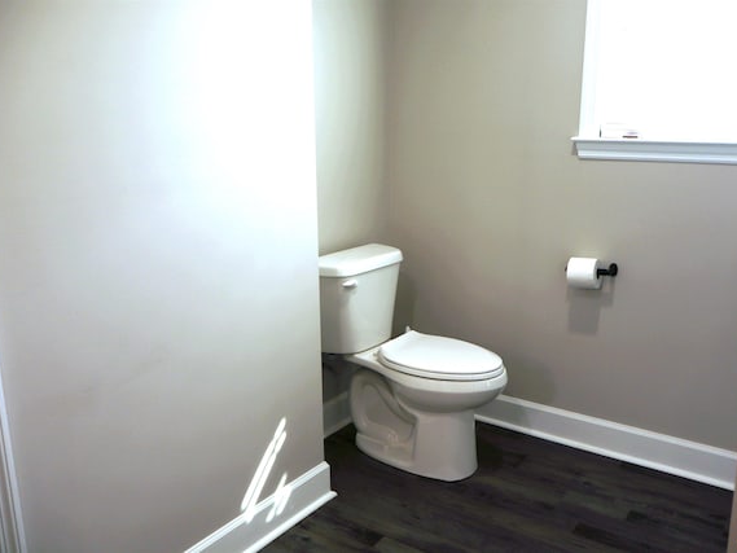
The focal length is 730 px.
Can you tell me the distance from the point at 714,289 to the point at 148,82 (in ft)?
6.40

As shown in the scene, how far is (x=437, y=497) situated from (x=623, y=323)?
3.10ft

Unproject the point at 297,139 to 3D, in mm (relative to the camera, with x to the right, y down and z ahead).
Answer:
(-214, -412, 2193)

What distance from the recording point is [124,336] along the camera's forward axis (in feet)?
5.84

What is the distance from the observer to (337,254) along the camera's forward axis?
2771mm

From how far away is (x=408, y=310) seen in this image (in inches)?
128

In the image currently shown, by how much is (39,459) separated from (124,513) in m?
0.32

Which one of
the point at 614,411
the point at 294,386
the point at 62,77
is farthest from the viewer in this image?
the point at 614,411

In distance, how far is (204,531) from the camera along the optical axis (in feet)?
6.87

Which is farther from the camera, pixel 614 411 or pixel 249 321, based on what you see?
pixel 614 411

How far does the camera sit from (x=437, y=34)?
2.90 meters

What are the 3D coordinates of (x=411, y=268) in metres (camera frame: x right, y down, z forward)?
(0.19, -0.03, 3.21)

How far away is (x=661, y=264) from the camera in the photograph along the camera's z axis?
102 inches

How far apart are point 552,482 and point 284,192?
143 cm

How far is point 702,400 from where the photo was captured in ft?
8.53

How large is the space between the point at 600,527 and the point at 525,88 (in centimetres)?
158

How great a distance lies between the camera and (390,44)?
3.03m

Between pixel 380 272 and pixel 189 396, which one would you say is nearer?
pixel 189 396

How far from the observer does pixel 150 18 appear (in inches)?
67.5

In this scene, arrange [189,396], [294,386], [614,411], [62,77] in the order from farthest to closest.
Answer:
[614,411]
[294,386]
[189,396]
[62,77]

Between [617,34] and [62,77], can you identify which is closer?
[62,77]

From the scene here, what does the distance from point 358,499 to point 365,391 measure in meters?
0.46

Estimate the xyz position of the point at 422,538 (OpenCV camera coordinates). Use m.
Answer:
(0.17, 0.83, 2.31)
